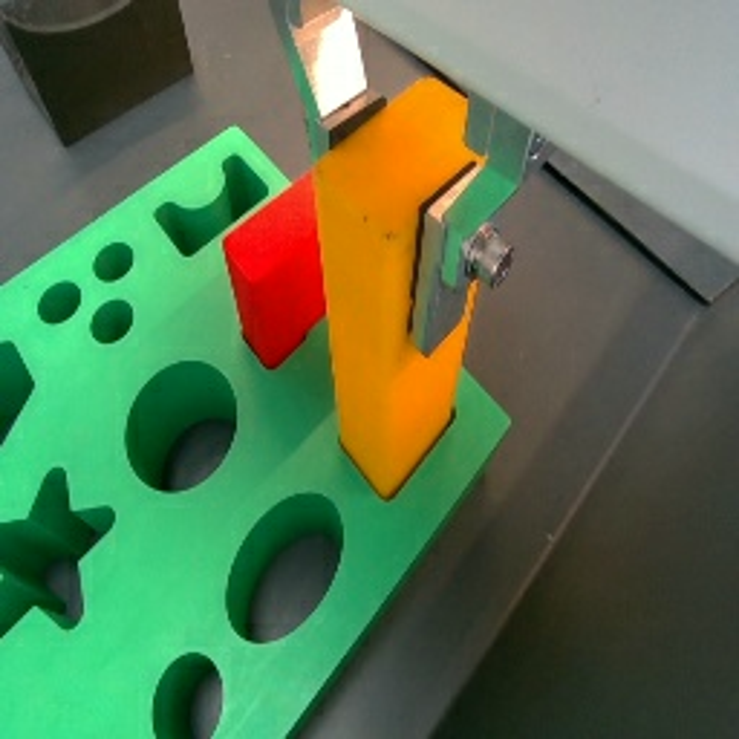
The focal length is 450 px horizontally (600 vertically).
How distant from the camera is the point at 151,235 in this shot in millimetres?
268

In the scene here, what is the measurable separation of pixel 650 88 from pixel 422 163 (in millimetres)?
70

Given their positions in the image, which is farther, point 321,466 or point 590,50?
point 321,466

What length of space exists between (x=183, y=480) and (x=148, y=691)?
9.5 centimetres

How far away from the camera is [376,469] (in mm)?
198

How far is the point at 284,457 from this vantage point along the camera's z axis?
0.218m

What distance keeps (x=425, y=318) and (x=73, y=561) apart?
218 millimetres

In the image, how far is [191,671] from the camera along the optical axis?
199mm

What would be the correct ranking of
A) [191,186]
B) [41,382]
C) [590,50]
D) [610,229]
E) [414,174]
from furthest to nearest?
[610,229], [191,186], [41,382], [414,174], [590,50]

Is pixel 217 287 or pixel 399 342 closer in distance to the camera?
pixel 399 342

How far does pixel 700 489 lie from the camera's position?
0.634 feet

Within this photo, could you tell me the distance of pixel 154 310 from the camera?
248 mm

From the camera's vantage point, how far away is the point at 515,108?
0.249 ft

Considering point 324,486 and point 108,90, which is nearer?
point 324,486

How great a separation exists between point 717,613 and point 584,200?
0.894ft

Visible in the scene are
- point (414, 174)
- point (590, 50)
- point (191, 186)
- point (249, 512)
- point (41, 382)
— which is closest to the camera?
point (590, 50)

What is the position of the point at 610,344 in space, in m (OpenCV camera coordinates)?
(0.171, -0.014, 0.307)

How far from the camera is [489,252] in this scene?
0.349 ft

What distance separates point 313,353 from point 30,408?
143 mm

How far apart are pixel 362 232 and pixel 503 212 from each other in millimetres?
264

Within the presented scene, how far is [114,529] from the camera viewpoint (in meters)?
0.203

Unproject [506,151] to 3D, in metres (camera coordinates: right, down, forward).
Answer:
(0.031, -0.036, 0.096)

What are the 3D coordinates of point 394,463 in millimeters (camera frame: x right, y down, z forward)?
(14, 29, 192)
